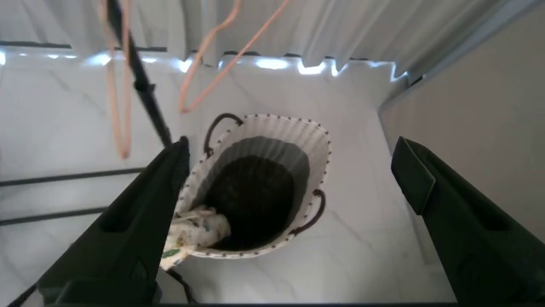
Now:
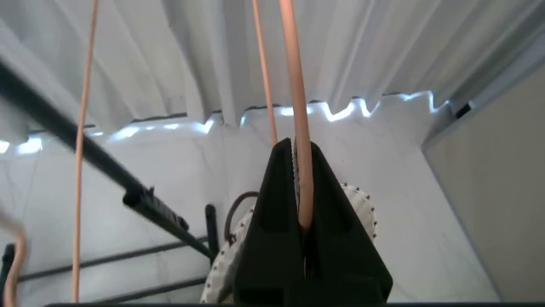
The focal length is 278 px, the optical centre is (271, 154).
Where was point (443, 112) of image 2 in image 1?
[401, 82]
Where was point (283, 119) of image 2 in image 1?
[259, 70]
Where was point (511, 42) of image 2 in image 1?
[464, 24]
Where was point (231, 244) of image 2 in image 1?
[208, 156]
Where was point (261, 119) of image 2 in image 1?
[239, 65]
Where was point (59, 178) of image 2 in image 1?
[29, 95]
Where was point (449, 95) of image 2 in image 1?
[408, 67]
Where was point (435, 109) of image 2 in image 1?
[395, 78]
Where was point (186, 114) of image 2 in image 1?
[166, 49]
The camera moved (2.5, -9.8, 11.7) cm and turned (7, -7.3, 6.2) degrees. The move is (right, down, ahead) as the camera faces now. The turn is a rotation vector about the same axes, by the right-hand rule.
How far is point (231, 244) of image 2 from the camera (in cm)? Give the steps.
In image 1: (208, 156)
Lens distortion: small
Without the rotation = (208, 156) rotated by (-7, 7.3, -6.2) degrees = (246, 195)
Parallax in y = 195 - 244 = -49 px
Pixels from centre = 195 - 154 = 41 px
Depth = (focal length * move down - pixels from centre * move ahead) / parallax = (278 * (-9.8) - 41 * 11.7) / (-49) = (-2724.4 - 479.7) / (-49) = -3204.1 / (-49) = 65.4 cm
